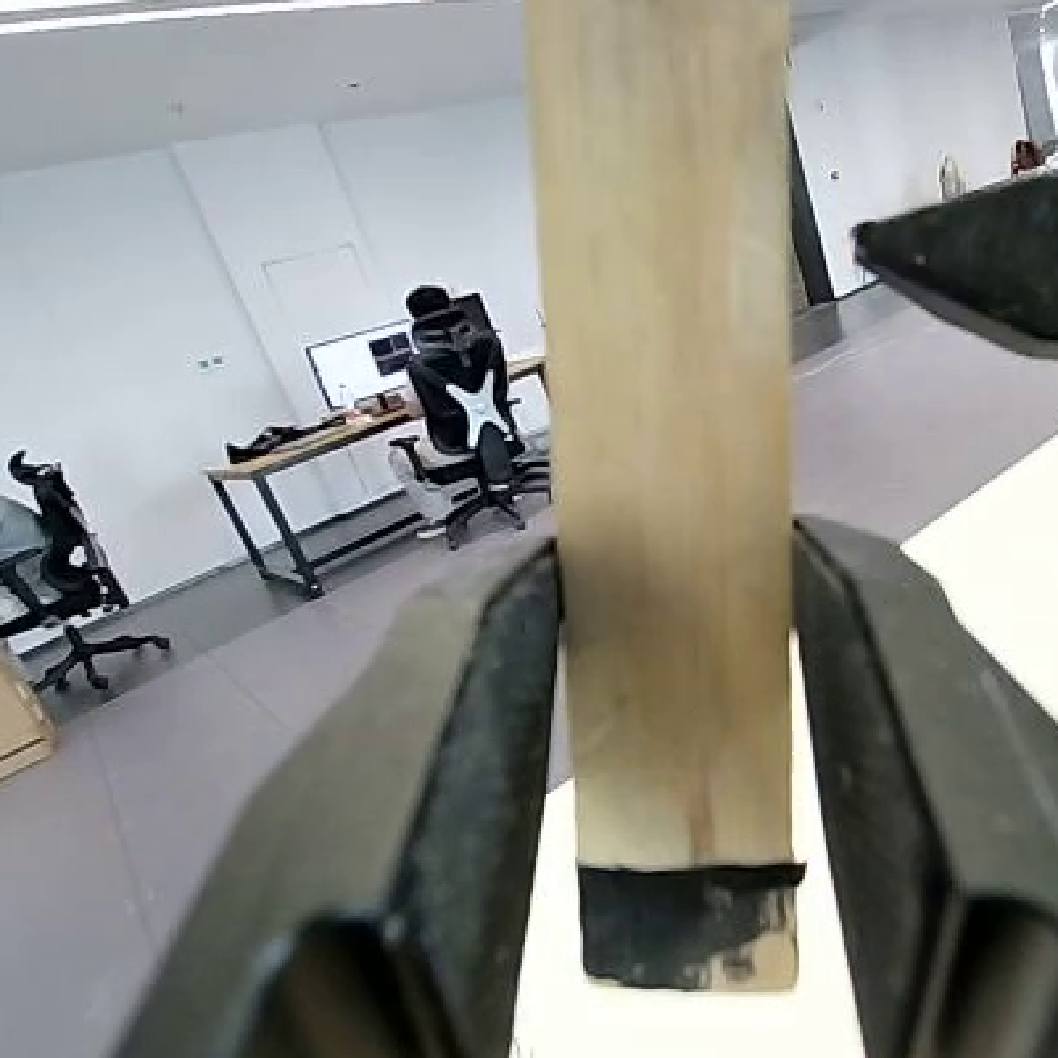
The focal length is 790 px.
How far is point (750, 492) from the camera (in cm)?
9.2
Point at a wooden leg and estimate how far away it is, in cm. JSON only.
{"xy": [655, 3], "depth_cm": 8.4}
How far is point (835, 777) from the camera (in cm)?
7.5
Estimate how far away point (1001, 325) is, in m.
0.14
